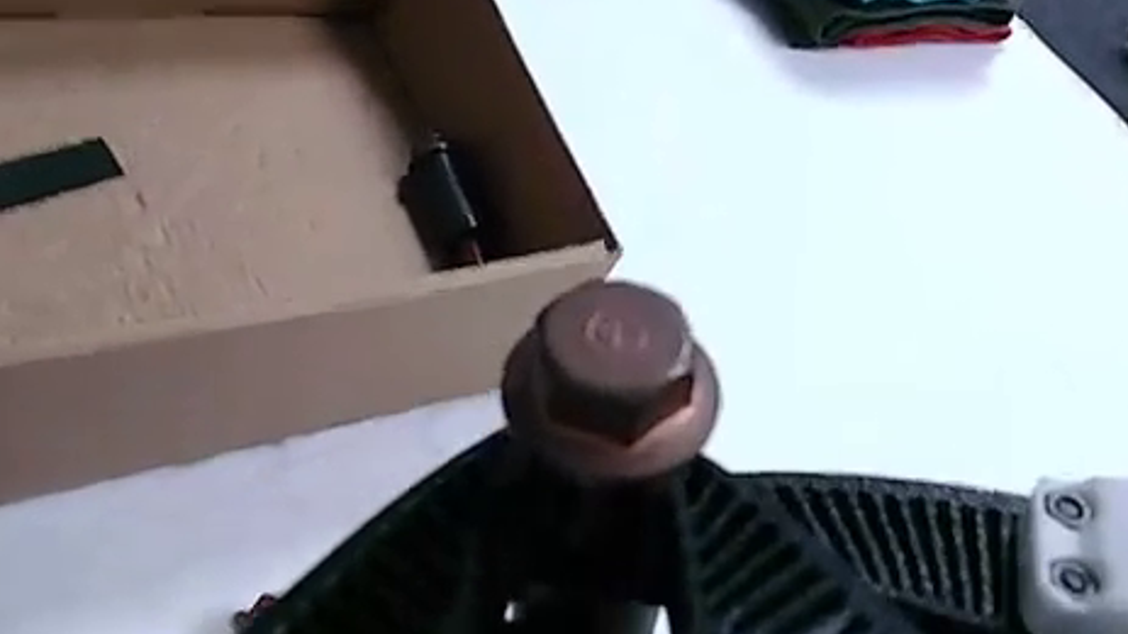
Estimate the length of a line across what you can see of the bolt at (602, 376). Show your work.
Physical size ≈ 2.2 cm
Edge pixels: (534, 324), (700, 451)
Apparent size = √((700 - 534)² + (451 - 324)²) = 209 px
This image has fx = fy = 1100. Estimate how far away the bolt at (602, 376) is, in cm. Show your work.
Depth = focal length × physical size / apparent size = 1100 × 2.2 / 209 = 11.6 cm
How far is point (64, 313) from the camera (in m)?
0.320
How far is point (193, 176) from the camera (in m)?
0.365
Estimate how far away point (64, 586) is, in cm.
27.7
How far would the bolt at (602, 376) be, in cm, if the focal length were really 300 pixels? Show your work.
Depth = focal length × physical size / apparent size = 300 × 2.2 / 209 = 3.2 cm
